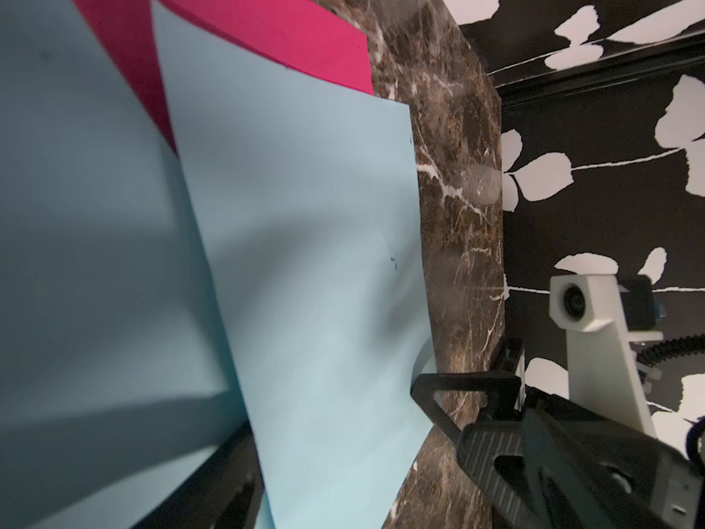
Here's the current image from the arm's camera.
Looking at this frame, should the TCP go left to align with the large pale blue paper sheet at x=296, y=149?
yes
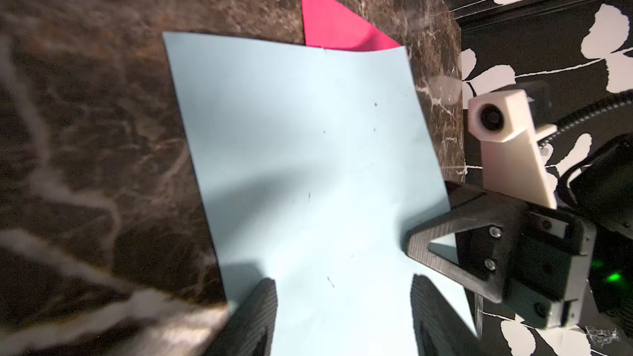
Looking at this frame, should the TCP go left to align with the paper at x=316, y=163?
yes
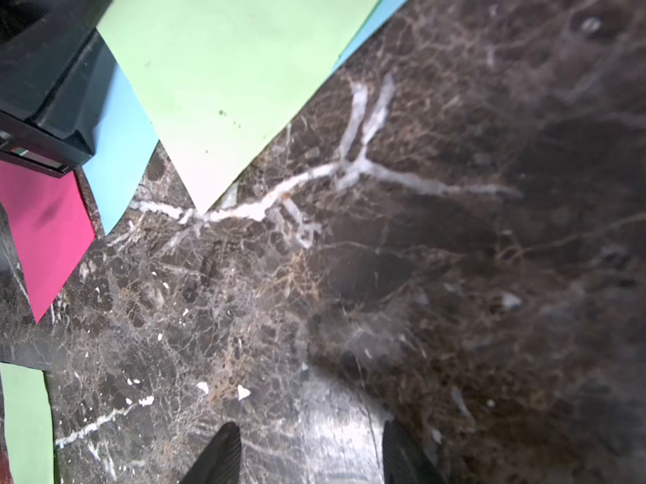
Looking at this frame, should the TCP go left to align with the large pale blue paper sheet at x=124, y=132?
yes
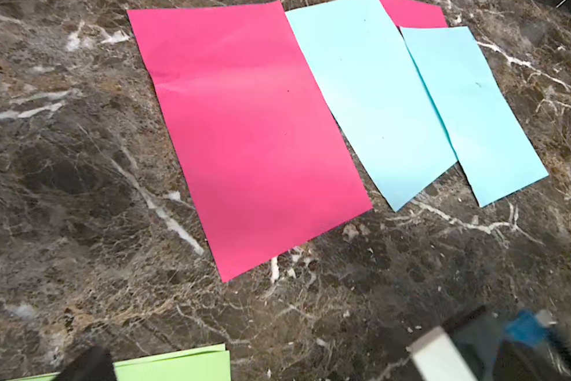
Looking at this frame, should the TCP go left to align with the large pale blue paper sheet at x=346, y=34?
no
